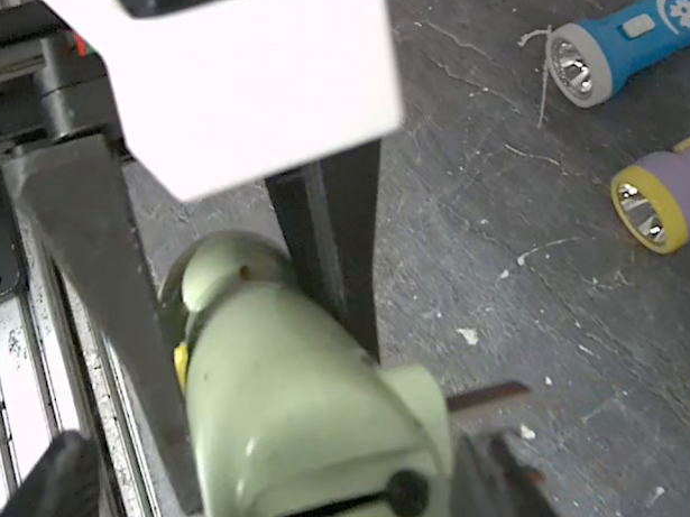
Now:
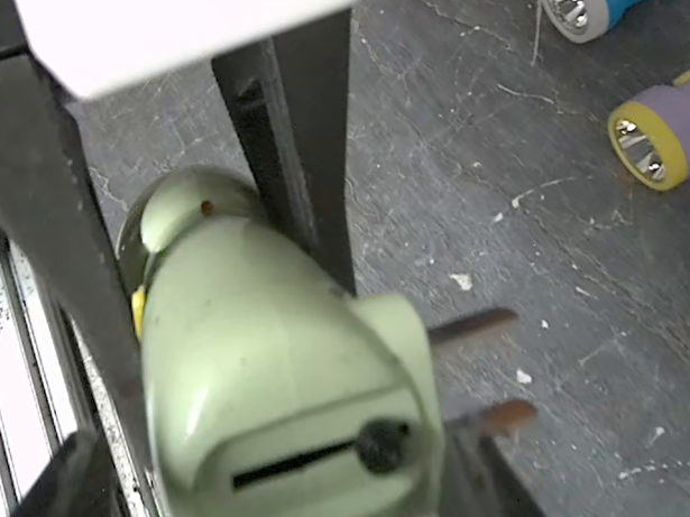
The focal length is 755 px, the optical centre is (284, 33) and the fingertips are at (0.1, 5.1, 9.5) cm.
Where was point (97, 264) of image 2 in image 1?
[151, 323]
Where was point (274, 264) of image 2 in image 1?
[309, 330]
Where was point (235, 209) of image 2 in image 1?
[269, 274]
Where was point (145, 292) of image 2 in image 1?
[188, 348]
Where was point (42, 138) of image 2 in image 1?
[109, 207]
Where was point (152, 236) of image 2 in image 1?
[192, 295]
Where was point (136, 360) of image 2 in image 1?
[180, 411]
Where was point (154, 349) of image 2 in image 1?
[201, 403]
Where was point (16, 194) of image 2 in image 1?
[84, 256]
